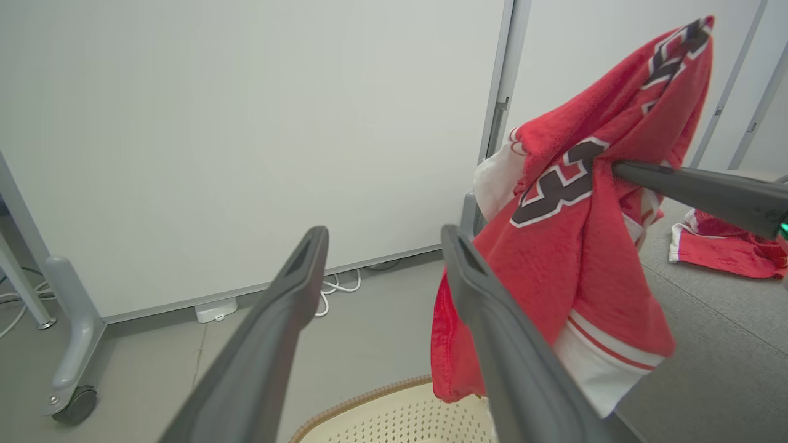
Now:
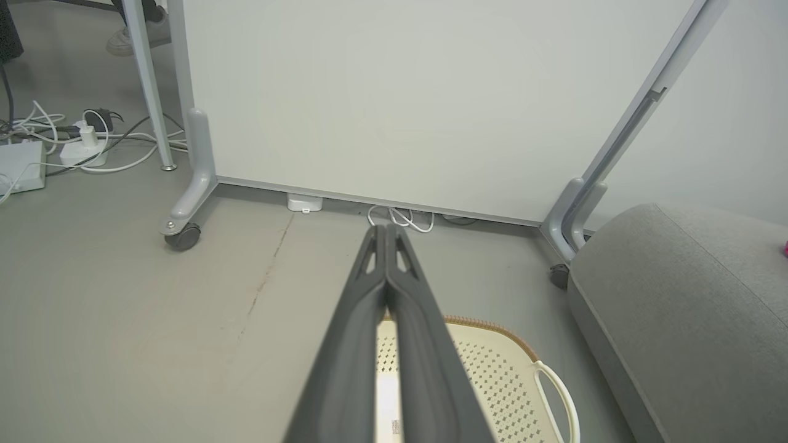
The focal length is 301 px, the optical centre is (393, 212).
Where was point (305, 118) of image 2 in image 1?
[183, 226]
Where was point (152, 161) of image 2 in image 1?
[25, 323]
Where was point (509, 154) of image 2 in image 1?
[403, 192]
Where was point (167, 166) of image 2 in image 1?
[44, 323]
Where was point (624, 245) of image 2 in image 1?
hidden
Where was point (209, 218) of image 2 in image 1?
[105, 369]
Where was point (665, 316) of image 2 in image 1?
hidden
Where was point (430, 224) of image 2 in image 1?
[357, 280]
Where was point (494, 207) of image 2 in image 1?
[410, 242]
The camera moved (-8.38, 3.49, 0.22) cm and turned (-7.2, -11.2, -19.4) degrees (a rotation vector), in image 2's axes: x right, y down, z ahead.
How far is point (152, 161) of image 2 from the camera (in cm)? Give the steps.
Same point in image 1: (25, 323)
Lens distortion: too large to triangulate
Estimated depth ≈ 85.4 cm
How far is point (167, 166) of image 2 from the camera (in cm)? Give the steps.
Same point in image 1: (44, 323)
Lens distortion: too large to triangulate
Estimated depth ≈ 83.6 cm
